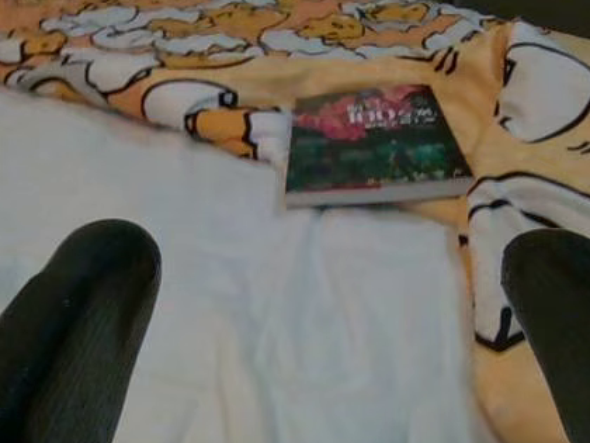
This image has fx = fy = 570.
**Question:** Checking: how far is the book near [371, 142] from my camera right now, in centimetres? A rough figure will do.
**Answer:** Around 48 centimetres.

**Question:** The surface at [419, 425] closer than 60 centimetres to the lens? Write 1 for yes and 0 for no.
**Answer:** 1

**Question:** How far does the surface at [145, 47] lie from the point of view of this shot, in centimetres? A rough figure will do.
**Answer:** Estimated at 78 centimetres.

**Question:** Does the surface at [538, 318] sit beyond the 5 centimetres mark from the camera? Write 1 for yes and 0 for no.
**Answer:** 1

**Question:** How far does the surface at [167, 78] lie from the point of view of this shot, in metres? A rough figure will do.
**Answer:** Depth: 0.56 metres.

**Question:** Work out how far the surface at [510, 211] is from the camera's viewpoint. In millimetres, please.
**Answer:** Looks like 386 millimetres.

